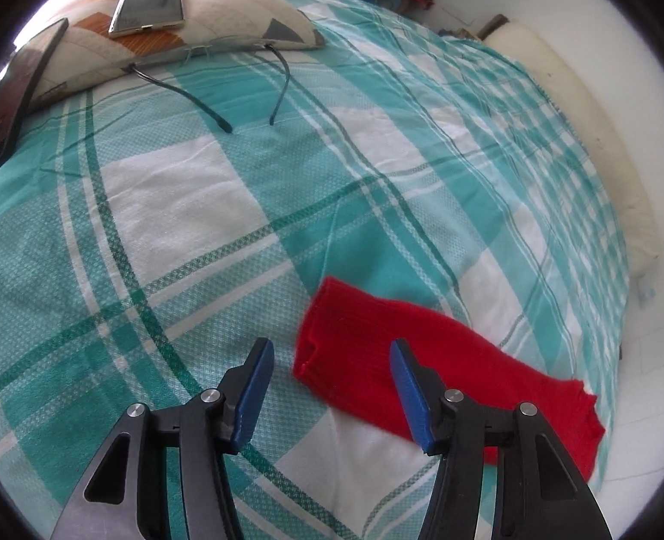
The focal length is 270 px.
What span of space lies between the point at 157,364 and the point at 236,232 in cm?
7.3

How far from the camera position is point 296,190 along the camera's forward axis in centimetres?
15.0

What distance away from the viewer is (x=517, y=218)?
269 millimetres

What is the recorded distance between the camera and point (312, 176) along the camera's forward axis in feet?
0.522

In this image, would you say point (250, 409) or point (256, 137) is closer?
point (250, 409)

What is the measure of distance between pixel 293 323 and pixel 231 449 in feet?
0.231

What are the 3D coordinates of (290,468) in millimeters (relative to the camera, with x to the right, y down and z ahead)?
(-18, 89, 94)

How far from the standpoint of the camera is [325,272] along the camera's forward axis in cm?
14.1

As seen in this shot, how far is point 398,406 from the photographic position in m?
0.129

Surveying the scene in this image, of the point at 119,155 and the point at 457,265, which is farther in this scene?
the point at 457,265

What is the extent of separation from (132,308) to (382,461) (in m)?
0.143

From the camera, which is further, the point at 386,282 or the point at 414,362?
the point at 386,282

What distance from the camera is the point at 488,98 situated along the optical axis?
1.854ft

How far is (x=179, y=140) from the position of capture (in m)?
0.126

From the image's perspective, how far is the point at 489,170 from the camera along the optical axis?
283 mm

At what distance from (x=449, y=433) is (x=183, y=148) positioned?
0.591ft

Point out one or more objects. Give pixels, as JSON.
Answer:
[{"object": "patterned cushion", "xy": [230, 19]}]

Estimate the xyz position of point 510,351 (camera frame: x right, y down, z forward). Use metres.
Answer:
(0.161, 0.072, 0.191)
